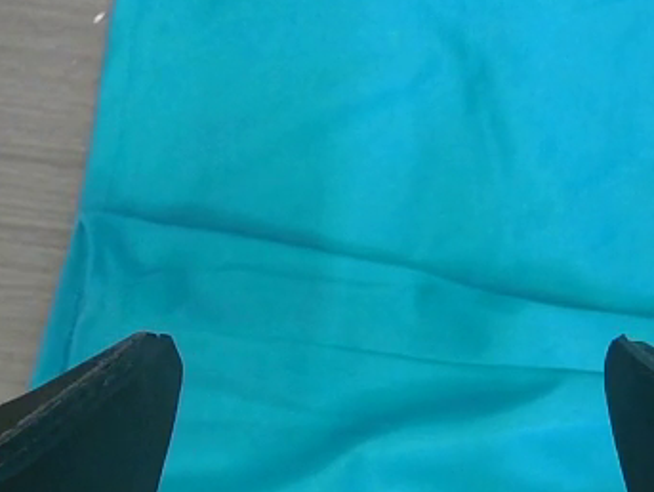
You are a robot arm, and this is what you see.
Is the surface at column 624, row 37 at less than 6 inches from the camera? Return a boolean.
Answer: false
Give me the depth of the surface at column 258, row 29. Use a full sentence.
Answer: The estimated depth of the surface at column 258, row 29 from the camera is 11.1 inches.
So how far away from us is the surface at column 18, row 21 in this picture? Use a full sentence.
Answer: The distance from the camera to the surface at column 18, row 21 is 11.4 inches.
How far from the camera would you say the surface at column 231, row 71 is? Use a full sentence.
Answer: The distance between the lens and the surface at column 231, row 71 is 11.1 inches.
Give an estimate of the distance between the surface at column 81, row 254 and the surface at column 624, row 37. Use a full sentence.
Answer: Going straight from the surface at column 81, row 254 to the surface at column 624, row 37 covers 8.7 inches.
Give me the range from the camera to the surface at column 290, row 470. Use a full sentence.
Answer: The distance between the lens and the surface at column 290, row 470 is 10.9 inches.
